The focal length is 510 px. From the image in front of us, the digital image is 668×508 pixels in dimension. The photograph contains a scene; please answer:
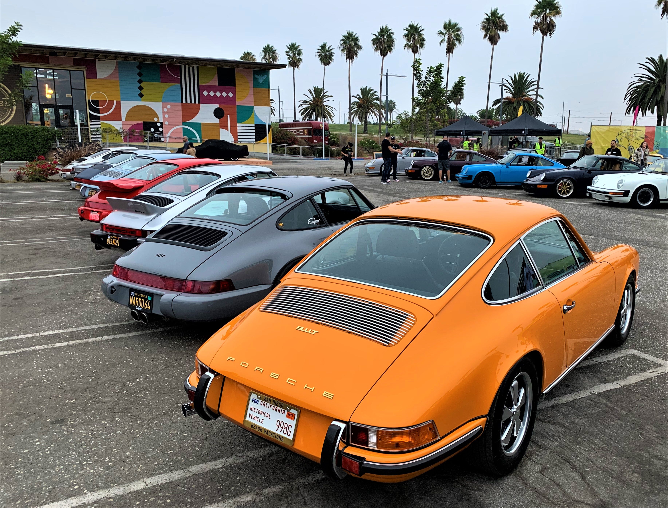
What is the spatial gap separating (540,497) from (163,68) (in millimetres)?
43834

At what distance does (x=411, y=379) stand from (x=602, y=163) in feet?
55.4

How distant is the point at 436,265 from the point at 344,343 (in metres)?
0.84

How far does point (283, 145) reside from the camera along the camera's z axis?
4984 centimetres

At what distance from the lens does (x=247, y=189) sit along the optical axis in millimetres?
5820

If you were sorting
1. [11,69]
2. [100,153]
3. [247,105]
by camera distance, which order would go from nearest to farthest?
[100,153]
[11,69]
[247,105]

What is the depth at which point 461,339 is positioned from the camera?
2.59m

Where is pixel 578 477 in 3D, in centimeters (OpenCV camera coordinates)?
(138, 126, 285)

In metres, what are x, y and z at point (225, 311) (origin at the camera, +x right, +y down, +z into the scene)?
(-0.97, 0.52, 4.54)

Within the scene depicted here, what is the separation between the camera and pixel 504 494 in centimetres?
269

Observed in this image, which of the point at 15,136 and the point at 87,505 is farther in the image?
the point at 15,136

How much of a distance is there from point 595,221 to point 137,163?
36.7 ft

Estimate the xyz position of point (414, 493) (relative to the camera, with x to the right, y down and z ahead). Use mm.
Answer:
(436, 1306, 2750)

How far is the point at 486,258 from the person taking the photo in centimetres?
298

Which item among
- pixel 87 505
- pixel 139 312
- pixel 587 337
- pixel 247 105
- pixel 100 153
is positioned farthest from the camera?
pixel 247 105

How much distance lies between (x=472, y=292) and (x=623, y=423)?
1.63 m

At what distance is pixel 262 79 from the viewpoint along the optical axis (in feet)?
146

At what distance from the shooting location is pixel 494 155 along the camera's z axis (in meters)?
32.4

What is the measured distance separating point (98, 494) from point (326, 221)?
11.8 ft

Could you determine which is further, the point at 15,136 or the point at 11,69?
the point at 11,69

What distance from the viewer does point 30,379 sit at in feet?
13.7

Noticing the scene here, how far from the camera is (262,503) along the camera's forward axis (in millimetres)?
2670

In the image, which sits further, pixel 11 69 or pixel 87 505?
pixel 11 69
